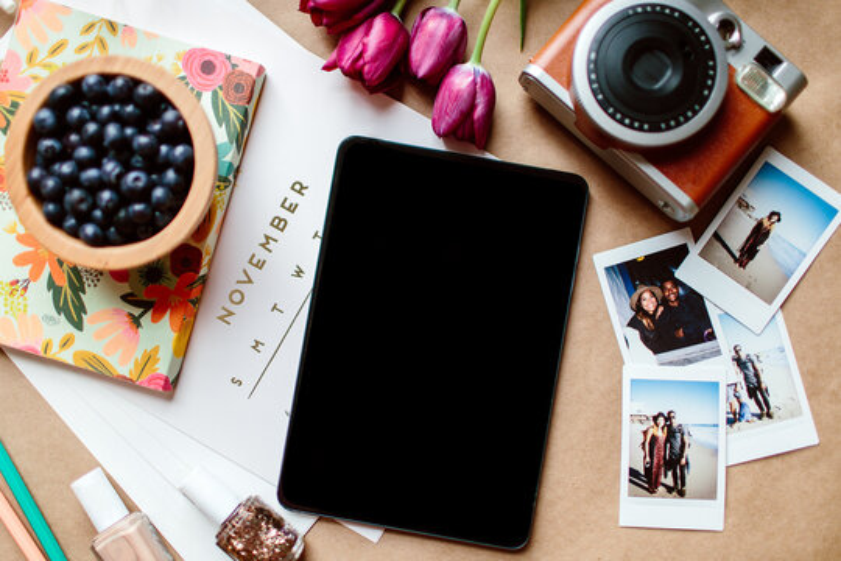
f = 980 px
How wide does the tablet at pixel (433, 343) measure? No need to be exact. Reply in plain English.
About 14 centimeters, judging by the image.
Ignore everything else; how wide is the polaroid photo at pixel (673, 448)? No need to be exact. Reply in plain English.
I'd say 6 centimeters.
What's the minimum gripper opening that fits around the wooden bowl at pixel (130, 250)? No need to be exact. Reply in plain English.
Around 10 centimeters, I'd say.
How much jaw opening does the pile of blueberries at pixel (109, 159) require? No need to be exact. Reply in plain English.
Best guess: 8 centimeters.
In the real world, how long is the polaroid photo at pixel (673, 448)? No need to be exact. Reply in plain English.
My estimate is 9 centimeters.
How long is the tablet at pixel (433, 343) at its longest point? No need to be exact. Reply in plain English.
21 centimeters.
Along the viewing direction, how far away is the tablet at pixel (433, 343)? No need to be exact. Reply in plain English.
The camera is 55 centimeters from the tablet at pixel (433, 343).
